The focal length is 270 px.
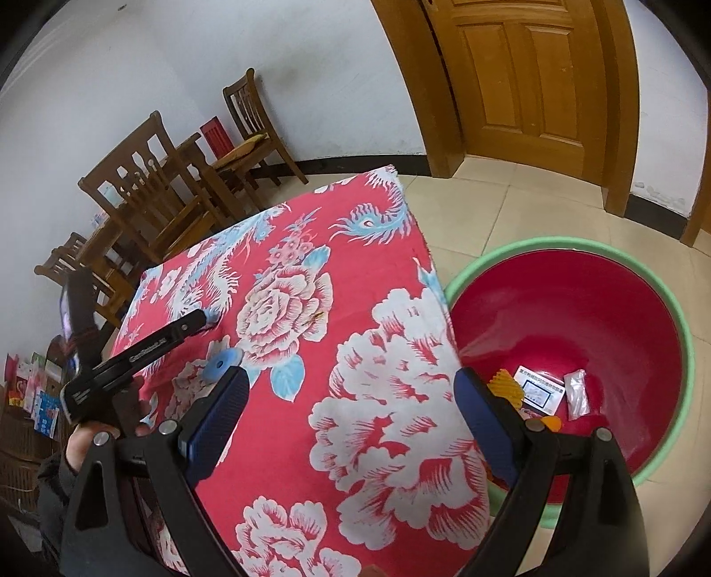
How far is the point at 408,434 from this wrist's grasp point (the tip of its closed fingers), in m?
0.060

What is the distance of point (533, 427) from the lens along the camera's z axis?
6.5 centimetres

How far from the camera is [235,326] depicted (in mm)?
265

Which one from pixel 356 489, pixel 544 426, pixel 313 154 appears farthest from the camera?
pixel 313 154

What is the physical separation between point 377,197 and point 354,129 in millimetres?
1287

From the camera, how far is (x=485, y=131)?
1.104m

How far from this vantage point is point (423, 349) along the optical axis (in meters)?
0.177

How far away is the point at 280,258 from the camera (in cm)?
30.6

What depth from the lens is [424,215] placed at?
44.59 inches

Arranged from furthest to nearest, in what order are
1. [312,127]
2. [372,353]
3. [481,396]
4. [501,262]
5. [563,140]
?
1. [312,127]
2. [563,140]
3. [501,262]
4. [372,353]
5. [481,396]

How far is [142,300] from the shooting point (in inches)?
16.70

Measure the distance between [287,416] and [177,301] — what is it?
0.291m

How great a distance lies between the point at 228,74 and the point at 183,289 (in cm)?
192.4

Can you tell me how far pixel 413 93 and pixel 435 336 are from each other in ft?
3.957

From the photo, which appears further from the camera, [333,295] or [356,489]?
[333,295]

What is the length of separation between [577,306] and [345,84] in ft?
4.585

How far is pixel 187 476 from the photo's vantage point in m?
0.053

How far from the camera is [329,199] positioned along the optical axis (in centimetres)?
35.6

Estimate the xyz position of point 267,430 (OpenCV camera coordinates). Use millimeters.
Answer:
(-65, 102, 179)

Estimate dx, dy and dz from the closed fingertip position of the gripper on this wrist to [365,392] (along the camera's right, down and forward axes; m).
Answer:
(0.007, 0.029, 0.044)

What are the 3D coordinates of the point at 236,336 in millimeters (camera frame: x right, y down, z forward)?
(-118, 42, 255)

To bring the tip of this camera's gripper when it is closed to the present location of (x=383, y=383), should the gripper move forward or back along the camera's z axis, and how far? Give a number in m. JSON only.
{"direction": "forward", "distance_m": 0.043}

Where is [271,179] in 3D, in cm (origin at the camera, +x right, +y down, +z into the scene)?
(-70.9, -98.7, 213.0)

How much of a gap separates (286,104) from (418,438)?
1.838 m

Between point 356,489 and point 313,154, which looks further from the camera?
point 313,154

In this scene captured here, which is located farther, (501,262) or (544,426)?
(501,262)

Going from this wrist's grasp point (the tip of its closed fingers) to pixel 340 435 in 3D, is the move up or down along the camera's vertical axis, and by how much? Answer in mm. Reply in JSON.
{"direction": "down", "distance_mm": 55}
